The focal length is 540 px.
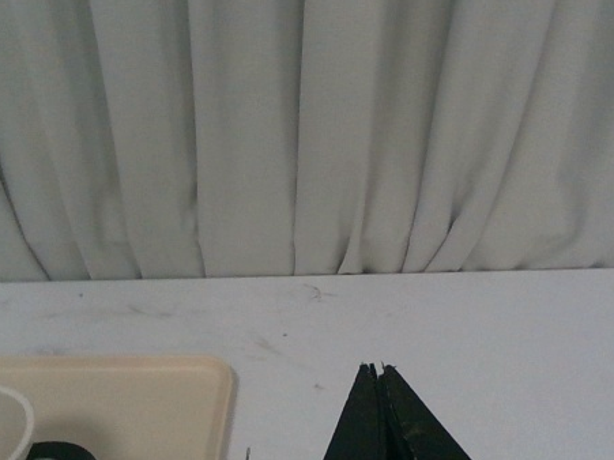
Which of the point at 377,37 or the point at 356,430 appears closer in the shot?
the point at 356,430

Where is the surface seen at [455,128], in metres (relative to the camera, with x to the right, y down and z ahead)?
(0.135, -0.092, 0.496)

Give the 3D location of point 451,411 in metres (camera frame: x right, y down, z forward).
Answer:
(0.118, 0.149, 0.435)

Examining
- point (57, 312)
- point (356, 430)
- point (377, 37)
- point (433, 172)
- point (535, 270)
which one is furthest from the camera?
point (535, 270)

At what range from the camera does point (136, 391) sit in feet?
1.499

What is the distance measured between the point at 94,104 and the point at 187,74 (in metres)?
0.092

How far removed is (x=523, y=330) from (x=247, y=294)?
11.25 inches

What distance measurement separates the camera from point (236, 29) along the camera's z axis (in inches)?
17.90

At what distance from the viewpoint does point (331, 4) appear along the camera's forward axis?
1.430 feet

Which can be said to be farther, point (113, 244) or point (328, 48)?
point (113, 244)

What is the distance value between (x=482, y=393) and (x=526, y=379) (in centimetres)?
4.6

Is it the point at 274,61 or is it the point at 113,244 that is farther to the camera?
the point at 113,244

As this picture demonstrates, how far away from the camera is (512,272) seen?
0.616 meters

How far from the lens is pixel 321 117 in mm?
487

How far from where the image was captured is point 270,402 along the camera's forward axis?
44.6cm

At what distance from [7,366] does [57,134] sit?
21.4 centimetres

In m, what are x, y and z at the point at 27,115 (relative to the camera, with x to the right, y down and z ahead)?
(-0.254, -0.105, 0.498)

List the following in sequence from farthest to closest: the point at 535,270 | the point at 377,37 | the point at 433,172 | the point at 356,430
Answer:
the point at 535,270 > the point at 433,172 > the point at 377,37 > the point at 356,430

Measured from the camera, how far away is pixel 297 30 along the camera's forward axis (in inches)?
18.36

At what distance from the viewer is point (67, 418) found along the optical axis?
1.409 feet

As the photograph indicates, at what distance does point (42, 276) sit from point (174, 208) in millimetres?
192

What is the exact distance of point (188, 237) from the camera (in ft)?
1.886

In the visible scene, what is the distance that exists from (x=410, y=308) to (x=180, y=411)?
25.4cm
